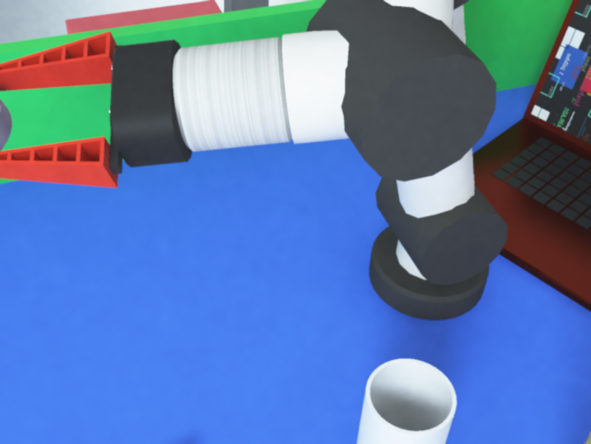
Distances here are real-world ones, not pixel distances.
The distance from point (582, 283) to point (501, 141) is 24.6 cm.
Ranking point (581, 434) and point (31, 95) by depth, the farther comes out as point (31, 95).
In camera coordinates, point (566, 61) has a depth of 101.2 cm.
From where the picture was taken, point (13, 130) is about 90.6 cm away.
